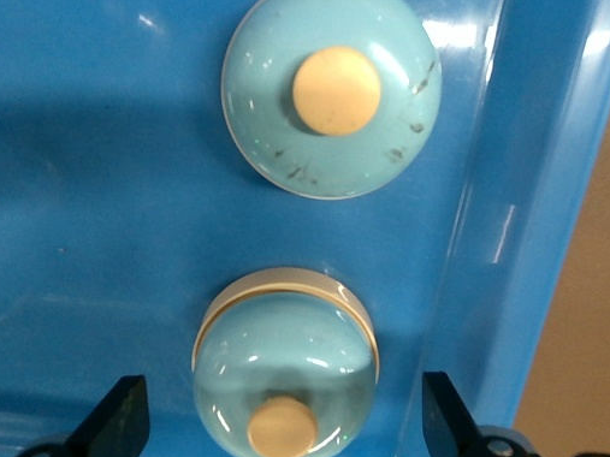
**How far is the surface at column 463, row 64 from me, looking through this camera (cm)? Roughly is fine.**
14cm

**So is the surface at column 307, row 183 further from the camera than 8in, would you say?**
no

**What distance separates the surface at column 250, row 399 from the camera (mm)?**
134mm

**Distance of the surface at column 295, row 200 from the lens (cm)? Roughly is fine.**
16cm

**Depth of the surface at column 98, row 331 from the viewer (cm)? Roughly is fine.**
17cm

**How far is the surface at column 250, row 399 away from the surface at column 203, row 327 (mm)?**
32mm

